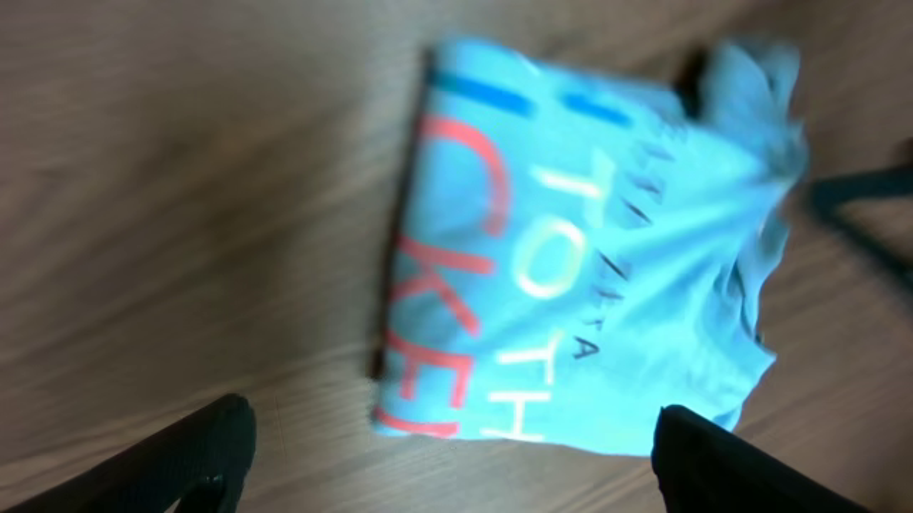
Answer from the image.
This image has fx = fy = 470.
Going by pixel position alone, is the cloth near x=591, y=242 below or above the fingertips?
above
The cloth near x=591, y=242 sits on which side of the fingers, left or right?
right
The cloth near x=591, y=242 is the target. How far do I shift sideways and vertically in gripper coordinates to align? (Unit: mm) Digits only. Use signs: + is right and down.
(67, 24)
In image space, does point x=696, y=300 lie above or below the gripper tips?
above
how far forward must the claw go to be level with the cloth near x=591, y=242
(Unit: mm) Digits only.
142
